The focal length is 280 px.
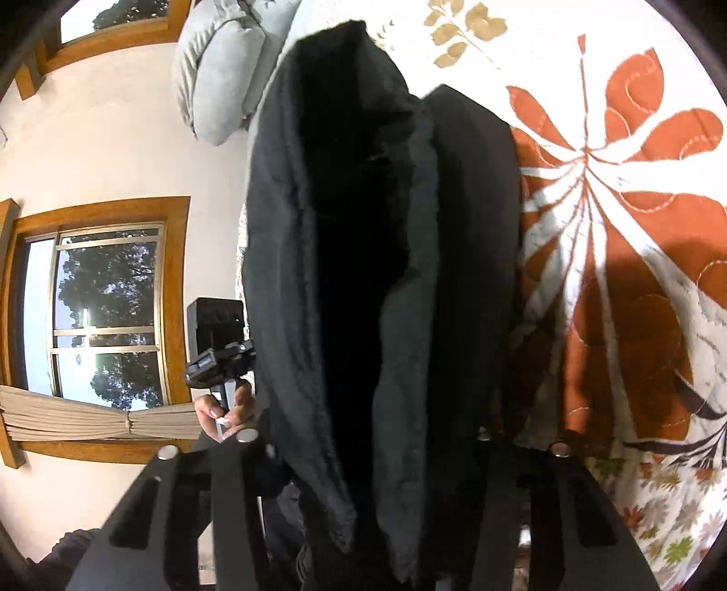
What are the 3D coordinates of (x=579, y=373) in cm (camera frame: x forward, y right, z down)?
(7.5, 7.7, 2.3)

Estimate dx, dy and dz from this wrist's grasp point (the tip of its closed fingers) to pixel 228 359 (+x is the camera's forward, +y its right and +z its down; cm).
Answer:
(16.0, -15.5, 2.2)

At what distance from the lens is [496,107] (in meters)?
0.089

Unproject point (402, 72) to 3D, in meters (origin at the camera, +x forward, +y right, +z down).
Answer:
(0.136, 0.027, -0.159)

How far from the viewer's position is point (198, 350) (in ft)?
1.056

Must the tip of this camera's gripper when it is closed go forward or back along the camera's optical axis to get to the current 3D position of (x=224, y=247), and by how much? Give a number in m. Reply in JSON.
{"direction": "forward", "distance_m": 1.439}

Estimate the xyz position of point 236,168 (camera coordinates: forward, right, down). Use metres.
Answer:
(1.600, -0.867, -0.966)

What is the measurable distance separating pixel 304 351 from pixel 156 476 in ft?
0.185

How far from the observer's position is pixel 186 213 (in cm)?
144.4

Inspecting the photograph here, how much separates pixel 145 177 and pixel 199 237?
0.640m

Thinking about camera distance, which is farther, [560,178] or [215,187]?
[215,187]

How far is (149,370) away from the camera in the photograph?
1.332 metres

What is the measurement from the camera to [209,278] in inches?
59.92

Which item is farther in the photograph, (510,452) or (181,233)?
(181,233)

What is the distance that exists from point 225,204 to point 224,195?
71 millimetres

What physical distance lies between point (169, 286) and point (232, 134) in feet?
3.833

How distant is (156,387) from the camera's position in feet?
4.414

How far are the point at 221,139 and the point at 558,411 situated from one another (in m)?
1.539

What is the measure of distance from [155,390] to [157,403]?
0.294 feet

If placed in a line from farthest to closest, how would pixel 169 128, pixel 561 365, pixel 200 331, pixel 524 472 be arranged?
pixel 169 128 > pixel 200 331 > pixel 561 365 > pixel 524 472

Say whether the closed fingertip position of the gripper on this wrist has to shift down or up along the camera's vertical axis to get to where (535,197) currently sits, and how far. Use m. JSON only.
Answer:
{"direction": "up", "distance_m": 0.079}

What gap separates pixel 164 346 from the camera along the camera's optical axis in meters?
1.373

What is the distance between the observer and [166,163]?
1334mm

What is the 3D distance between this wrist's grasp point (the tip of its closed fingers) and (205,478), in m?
0.085

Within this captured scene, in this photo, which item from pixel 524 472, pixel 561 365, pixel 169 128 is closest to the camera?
pixel 524 472

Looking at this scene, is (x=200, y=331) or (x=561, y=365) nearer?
(x=561, y=365)

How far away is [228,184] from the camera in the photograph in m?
1.573
